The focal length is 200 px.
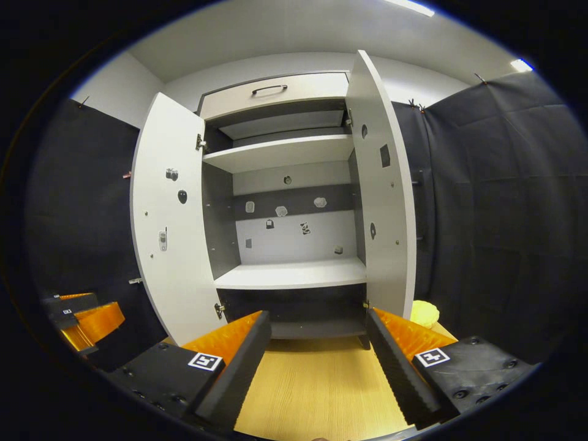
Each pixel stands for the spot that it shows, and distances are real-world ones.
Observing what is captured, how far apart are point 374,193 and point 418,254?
0.836m

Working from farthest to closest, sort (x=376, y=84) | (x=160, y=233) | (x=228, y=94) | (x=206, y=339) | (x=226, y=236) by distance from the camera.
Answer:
(x=226, y=236) → (x=228, y=94) → (x=160, y=233) → (x=376, y=84) → (x=206, y=339)

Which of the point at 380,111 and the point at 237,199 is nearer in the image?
the point at 380,111

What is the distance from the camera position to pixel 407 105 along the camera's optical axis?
101.3cm

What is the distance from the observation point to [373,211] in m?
0.398

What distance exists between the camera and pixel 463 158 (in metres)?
0.714

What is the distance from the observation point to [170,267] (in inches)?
15.65

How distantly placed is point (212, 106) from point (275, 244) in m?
0.676

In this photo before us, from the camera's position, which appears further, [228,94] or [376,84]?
[228,94]

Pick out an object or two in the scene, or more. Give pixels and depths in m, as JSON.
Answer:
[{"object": "cabinet", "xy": [289, 275], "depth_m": 0.630}]

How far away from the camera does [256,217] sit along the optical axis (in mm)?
843

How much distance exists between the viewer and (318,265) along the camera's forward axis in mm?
722

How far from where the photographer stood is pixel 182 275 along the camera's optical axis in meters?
0.439

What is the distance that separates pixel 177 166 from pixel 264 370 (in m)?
0.755

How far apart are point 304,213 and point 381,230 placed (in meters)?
0.494

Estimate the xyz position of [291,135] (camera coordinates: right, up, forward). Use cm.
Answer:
(-2.1, 44.6, 83.7)

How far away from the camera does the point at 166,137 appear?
0.379 m

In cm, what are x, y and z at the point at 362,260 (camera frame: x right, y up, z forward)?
(24.2, -15.9, 65.2)
